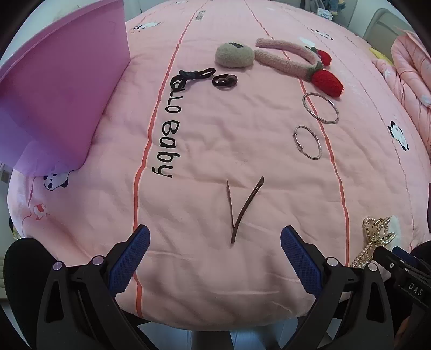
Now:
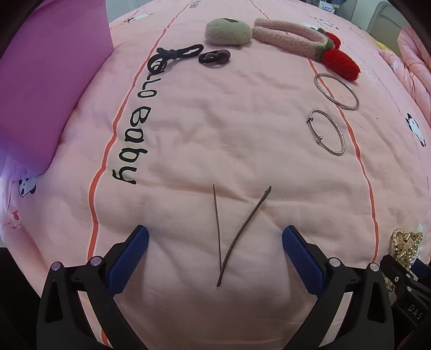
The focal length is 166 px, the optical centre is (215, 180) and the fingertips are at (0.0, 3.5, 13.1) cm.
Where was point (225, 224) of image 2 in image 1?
[235, 203]
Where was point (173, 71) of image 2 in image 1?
[192, 91]
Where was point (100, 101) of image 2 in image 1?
[131, 112]
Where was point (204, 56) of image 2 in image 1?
[216, 79]
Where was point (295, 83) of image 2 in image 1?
[287, 104]
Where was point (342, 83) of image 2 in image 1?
[327, 100]
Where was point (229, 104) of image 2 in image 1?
[236, 123]
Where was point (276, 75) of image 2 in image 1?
[272, 97]
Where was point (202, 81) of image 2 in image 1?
[216, 102]
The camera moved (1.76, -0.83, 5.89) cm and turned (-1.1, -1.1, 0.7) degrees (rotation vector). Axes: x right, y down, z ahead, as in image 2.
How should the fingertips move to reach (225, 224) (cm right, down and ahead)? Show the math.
Same point in image 1: (235, 203)
Lens distortion: small
Corrected for the turn = (235, 203) rotated by (1.1, 1.1, -0.7) degrees = (238, 200)
Shift in y = 200 - 224 = -24 px
Pixels from centre = 200 - 180 = 20 px
Depth = (focal length × move down - pixels from centre × move ahead) / shift = (166 × (-0.83) - 20 × 5.89) / (-24) = (-137.78 - 117.8) / (-24) = -255.58 / (-24) = 10.6 cm
Right of the camera = (x - centre x) × depth / focal length = (225 - 215) × 10.6 / 166 = 0.6 cm
Down from the camera = (y - centre y) × depth / focal length = (224 - 180) × 10.6 / 166 = 2.8 cm
From the fingertips = (right, down, depth) - fingertips = (0.6, 2.8, 10.6) - (0.0, 3.5, 13.1) = (0.6, -0.7, -2.5) cm
Is that point where the fingertips would close? maybe
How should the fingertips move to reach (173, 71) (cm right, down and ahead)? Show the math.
Same point in image 1: (192, 91)
Lens distortion: too large to triangulate
Estimated depth ≈ 16.2 cm
Right of the camera ≈ -5.0 cm
Down from the camera ≈ -13.0 cm
From the fingertips = (right, down, depth) - fingertips = (-5.0, -13.0, 16.2) - (0.0, 3.5, 13.1) = (-5.0, -16.5, 3.1) cm
Is that point where the fingertips would close? no
